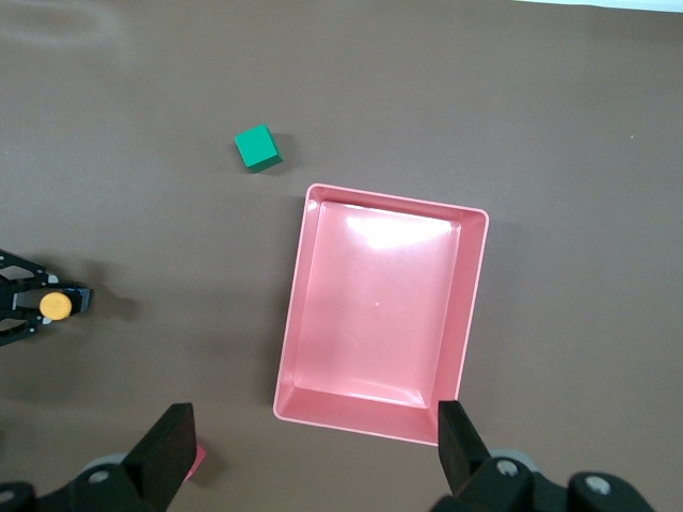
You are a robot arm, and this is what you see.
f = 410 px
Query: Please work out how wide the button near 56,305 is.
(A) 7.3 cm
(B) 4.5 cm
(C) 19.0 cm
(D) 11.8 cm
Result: (B) 4.5 cm
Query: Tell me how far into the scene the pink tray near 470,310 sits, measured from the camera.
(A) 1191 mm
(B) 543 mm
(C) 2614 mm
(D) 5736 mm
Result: (B) 543 mm
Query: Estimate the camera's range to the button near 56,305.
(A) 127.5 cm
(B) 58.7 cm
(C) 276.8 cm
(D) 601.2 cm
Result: (B) 58.7 cm
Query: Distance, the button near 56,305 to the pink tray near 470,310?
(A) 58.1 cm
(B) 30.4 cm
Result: (A) 58.1 cm
